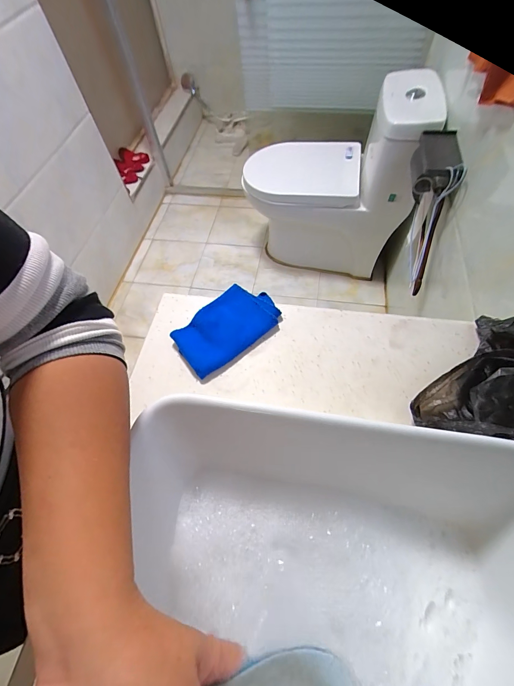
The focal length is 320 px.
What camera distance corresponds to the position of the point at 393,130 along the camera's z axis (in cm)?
91.2

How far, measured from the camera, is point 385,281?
4.552 ft

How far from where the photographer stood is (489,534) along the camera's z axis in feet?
0.911

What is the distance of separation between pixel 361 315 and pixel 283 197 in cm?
85.7

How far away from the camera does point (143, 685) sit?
150mm

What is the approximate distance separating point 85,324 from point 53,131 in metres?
1.168

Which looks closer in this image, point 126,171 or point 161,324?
point 161,324

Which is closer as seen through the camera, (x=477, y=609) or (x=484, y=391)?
(x=477, y=609)

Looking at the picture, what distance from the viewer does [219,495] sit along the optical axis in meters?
0.315

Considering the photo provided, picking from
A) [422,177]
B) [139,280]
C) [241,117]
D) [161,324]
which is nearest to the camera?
[161,324]

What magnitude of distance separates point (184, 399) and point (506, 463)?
0.265m

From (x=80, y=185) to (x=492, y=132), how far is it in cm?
125.6

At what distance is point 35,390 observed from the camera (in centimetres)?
20.4

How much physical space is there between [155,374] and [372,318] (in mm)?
318

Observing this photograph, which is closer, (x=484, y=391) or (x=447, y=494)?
(x=447, y=494)

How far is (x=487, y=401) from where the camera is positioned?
343mm

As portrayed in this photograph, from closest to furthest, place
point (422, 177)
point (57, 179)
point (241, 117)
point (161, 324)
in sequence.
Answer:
point (161, 324), point (422, 177), point (57, 179), point (241, 117)

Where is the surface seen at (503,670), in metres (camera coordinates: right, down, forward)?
(0.188, 0.249, 0.241)

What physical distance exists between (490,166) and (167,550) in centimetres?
96.1

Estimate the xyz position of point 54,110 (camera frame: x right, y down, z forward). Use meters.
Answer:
(-0.633, -0.727, 0.996)

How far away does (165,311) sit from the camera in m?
0.495

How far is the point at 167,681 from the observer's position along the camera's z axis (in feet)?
0.512

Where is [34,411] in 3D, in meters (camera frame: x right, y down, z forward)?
(-0.140, 0.043, 0.200)
